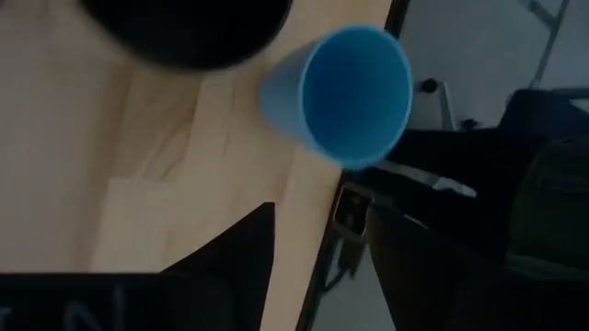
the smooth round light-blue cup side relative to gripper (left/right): right
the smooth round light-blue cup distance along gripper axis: 14.3 cm
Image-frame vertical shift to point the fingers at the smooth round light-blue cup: up
